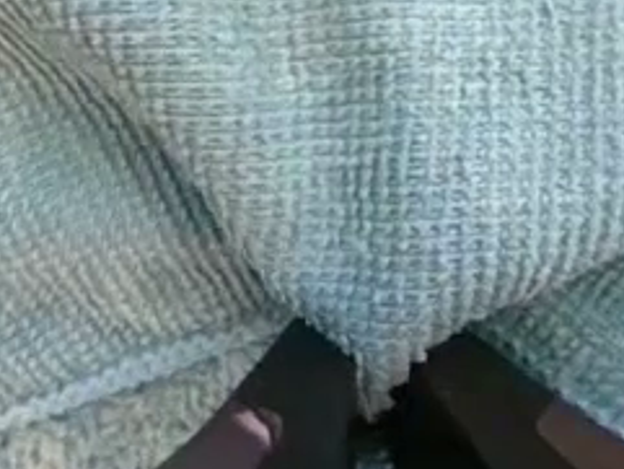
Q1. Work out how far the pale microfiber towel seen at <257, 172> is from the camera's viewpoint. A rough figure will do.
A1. 4 inches

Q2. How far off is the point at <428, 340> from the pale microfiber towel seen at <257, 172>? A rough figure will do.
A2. 1 inch

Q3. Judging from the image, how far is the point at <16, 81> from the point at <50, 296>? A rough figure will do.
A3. 1 inch

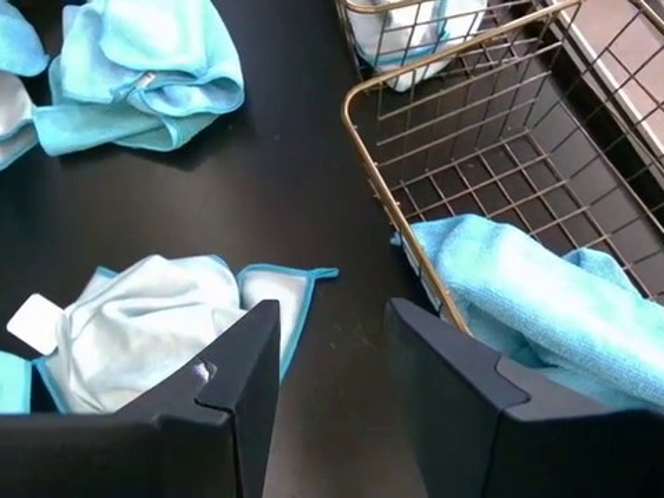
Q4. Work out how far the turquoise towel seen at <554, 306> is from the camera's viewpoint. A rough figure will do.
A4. 11 inches

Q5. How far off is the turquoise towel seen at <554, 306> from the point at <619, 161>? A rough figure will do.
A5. 8 inches

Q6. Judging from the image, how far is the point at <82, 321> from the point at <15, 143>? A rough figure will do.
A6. 8 inches

